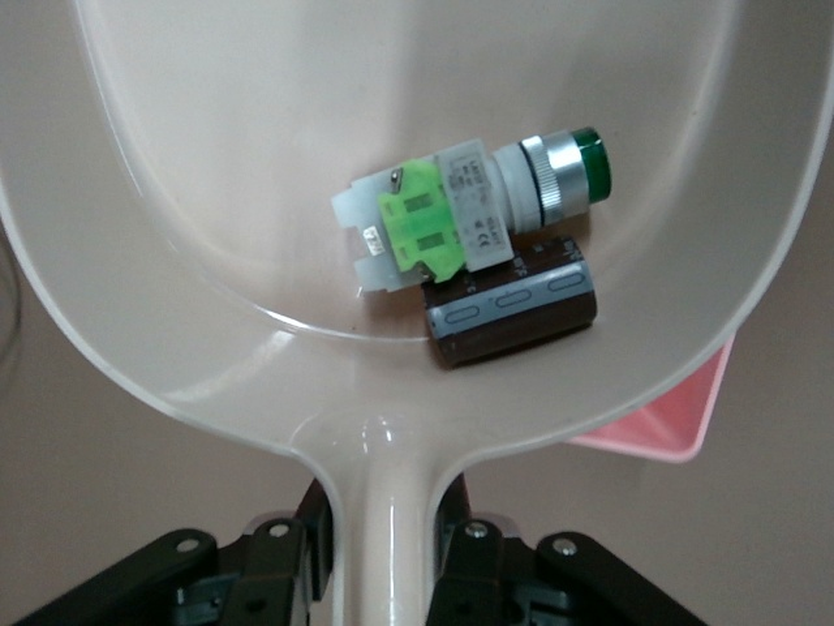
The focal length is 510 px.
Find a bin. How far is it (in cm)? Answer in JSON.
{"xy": [663, 419], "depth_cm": 33.9}
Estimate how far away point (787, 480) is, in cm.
40.6
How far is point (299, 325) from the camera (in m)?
0.192
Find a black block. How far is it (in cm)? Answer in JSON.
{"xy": [511, 313], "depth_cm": 17.4}
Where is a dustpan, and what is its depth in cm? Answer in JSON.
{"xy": [235, 197], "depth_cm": 18.7}
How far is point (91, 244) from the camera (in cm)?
15.3
